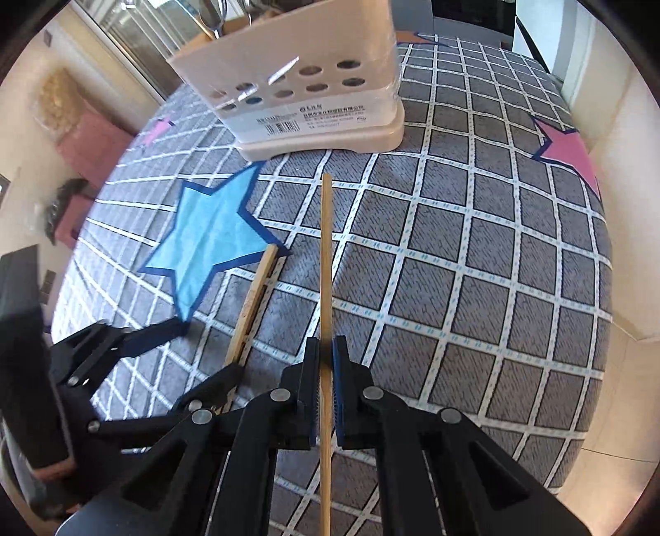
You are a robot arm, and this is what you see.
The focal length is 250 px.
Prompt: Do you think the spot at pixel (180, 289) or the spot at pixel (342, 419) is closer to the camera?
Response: the spot at pixel (342, 419)

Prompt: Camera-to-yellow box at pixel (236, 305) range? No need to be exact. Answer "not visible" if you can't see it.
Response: not visible

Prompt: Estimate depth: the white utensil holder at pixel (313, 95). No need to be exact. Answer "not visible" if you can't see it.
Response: approximately 5 in

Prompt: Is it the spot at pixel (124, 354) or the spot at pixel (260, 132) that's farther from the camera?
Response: the spot at pixel (260, 132)

